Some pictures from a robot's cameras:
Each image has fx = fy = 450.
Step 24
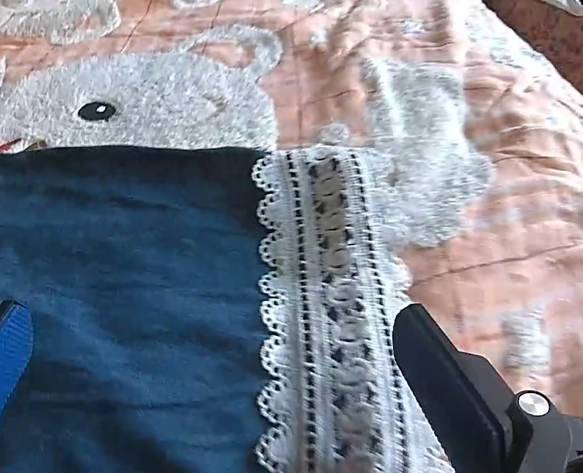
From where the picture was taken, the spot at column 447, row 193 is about twenty-five centimetres away.
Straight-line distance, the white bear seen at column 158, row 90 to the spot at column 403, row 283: twenty-three centimetres.
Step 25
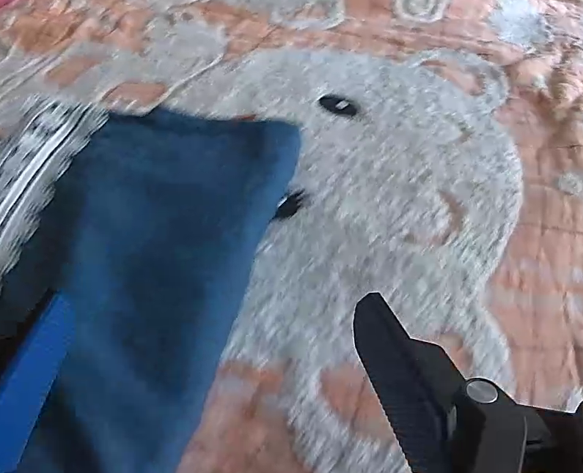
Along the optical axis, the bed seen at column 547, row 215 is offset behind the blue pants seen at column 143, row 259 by four centimetres.
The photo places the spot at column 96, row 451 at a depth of fifteen centimetres.
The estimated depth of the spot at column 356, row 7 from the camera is forty-three centimetres.
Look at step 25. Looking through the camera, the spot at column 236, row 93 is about thirty-two centimetres away.
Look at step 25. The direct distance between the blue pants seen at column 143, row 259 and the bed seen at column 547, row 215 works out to twenty-two centimetres.
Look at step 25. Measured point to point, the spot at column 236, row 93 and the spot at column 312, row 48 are ten centimetres apart.
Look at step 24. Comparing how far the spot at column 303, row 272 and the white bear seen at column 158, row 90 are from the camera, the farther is the white bear seen at column 158, row 90.
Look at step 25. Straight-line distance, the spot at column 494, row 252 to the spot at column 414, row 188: six centimetres.
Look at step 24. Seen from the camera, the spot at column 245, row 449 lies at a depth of fifteen centimetres.
